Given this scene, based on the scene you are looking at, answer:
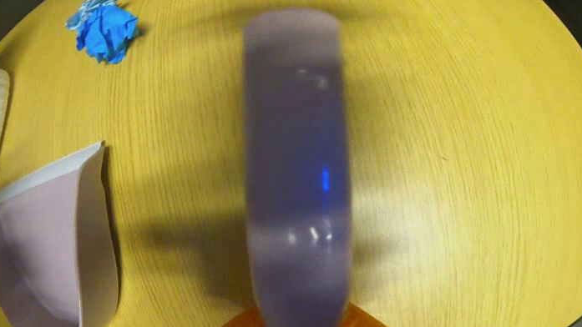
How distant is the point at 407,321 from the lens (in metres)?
0.127

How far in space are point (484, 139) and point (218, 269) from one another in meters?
0.187

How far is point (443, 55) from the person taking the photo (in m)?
0.141

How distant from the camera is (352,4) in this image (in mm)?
151

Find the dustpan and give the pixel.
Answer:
(50, 252)

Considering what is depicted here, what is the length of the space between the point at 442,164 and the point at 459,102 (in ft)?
0.158

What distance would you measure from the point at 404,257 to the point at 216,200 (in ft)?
0.374

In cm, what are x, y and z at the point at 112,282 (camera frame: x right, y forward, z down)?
(-12.5, 13.5, 8.7)

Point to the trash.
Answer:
[103,31]

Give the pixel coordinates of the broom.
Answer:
(296, 176)

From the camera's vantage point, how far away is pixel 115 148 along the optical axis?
6.22 inches

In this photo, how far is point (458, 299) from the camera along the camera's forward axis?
125mm

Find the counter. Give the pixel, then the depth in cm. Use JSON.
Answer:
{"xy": [496, 168], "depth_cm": 13.1}

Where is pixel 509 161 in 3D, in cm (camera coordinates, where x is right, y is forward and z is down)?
(14.1, 13.0, -0.8)

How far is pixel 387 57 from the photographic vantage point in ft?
0.474

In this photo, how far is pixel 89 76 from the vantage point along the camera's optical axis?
6.66 inches

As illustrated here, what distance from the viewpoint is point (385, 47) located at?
145 mm

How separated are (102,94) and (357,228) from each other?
21.4cm
